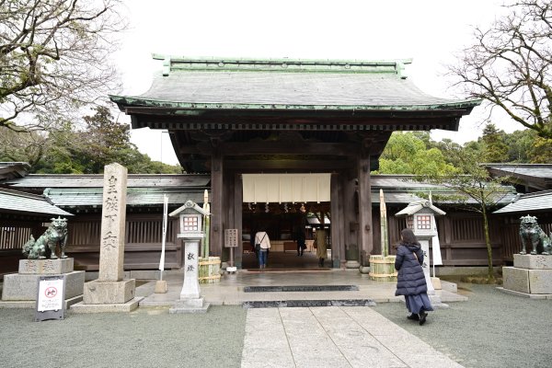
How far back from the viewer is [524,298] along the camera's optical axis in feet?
25.8

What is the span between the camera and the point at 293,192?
12164 mm

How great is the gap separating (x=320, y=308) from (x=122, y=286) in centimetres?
393

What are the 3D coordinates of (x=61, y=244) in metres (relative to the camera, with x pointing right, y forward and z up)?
(-4.72, 7.78, -1.32)

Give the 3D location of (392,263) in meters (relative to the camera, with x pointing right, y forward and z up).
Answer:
(3.16, 9.61, -2.16)

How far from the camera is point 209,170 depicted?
46.3ft

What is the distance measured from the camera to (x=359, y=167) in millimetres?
10891

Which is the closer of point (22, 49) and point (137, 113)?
point (137, 113)

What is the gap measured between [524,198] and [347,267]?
602cm

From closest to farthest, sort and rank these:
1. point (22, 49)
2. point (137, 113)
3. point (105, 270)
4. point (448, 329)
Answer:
point (448, 329), point (105, 270), point (137, 113), point (22, 49)

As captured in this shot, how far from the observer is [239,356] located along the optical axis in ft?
14.1

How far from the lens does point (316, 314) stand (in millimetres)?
6508

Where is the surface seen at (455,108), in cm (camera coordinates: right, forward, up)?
(463, 912, 195)

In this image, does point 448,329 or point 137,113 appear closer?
point 448,329

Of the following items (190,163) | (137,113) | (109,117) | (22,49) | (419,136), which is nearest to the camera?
(137,113)

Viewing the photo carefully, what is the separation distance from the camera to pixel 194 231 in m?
7.12

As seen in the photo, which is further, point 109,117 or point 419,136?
point 419,136

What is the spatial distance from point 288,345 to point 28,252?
6.29 m

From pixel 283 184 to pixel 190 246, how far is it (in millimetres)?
5562

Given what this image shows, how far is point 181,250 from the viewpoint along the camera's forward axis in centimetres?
1202

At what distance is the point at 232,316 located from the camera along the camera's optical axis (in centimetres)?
641

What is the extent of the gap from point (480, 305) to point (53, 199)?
41.7 feet

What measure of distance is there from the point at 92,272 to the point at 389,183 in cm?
1108
